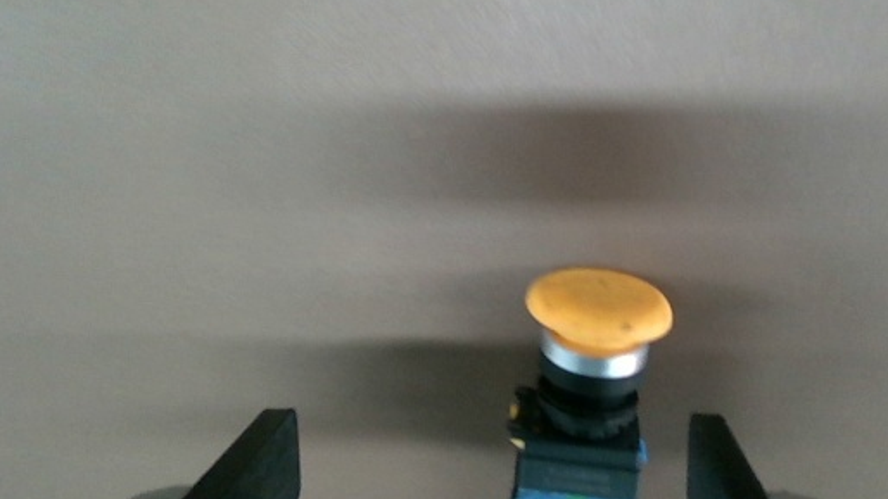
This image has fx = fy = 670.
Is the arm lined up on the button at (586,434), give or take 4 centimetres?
Yes.
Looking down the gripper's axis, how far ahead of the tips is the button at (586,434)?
The approach depth from the fingertips to the button at (586,434) is about 1.5 centimetres.
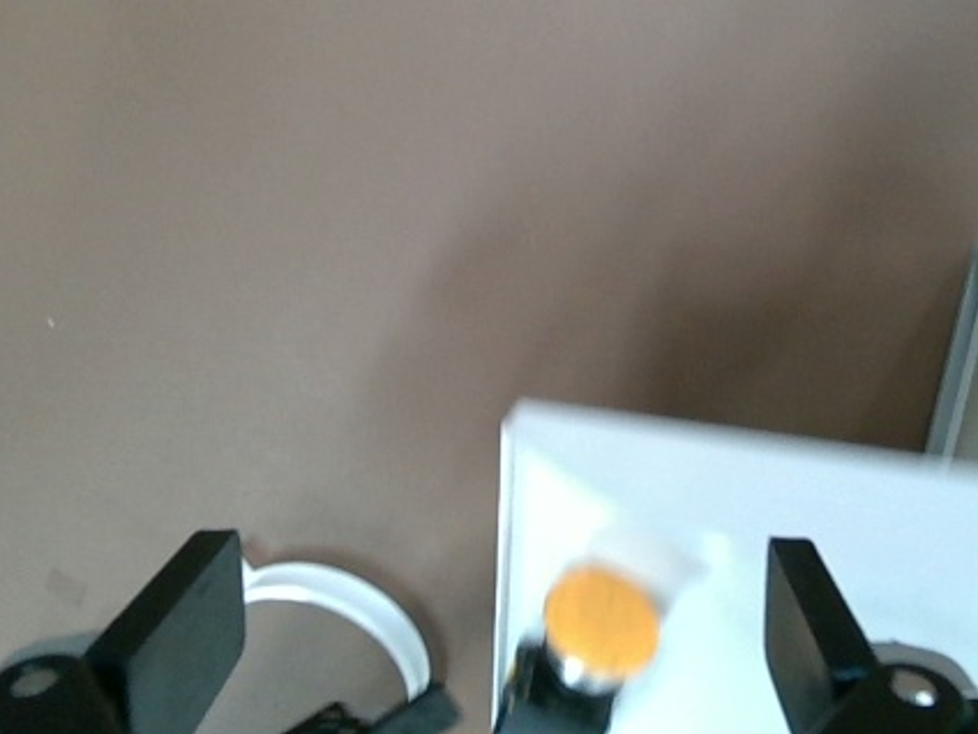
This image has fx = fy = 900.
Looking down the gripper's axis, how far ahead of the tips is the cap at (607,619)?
The approach depth from the fingertips to the cap at (607,619) is about 11.7 centimetres.
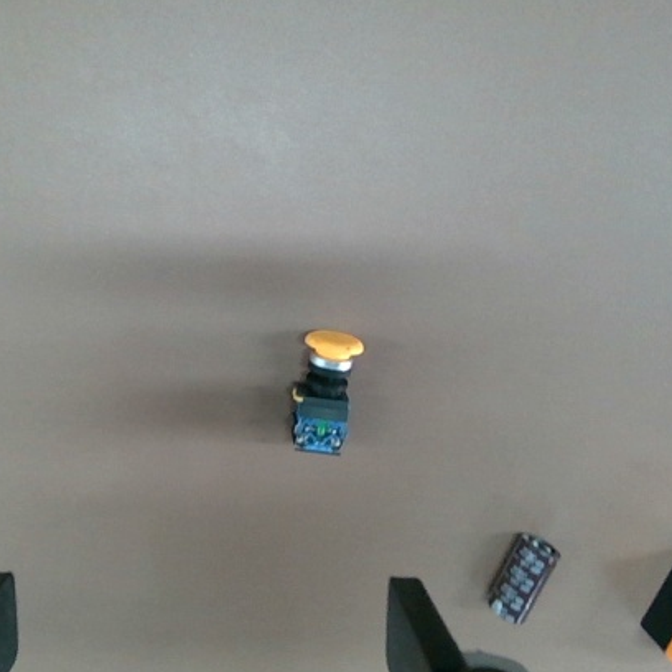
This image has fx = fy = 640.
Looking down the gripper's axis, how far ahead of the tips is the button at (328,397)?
The approach depth from the fingertips to the button at (328,397) is about 26.9 centimetres.
